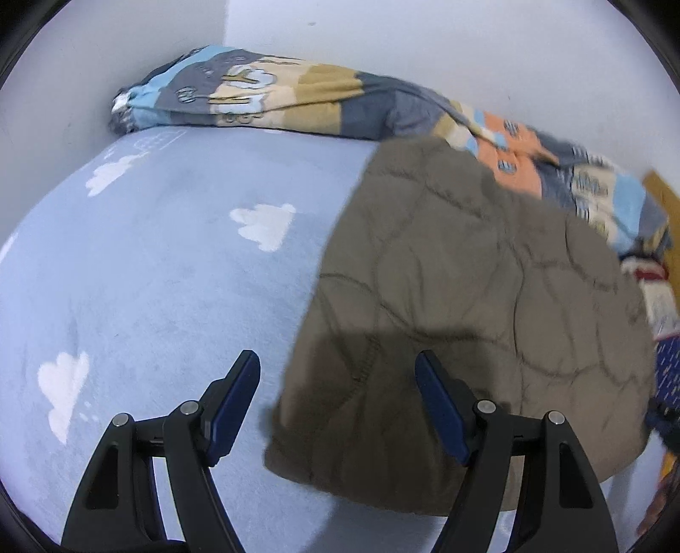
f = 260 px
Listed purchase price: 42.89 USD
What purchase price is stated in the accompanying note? The stated purchase price is 42.89 USD.
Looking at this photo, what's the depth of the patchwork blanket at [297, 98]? 15.9 inches.
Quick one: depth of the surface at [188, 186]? 12.3 inches.
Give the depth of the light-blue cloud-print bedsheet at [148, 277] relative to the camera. 8.6 inches.
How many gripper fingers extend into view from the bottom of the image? Two gripper fingers.
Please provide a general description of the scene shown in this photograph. A brown, quilted-looking fabric item lies on a light blue surface printed with white cloud shapes. A multicoloured patterned cloth is bunched up along the back, against a pale wall. The dark fingers of a gripper extend into view from the bottom of the image.
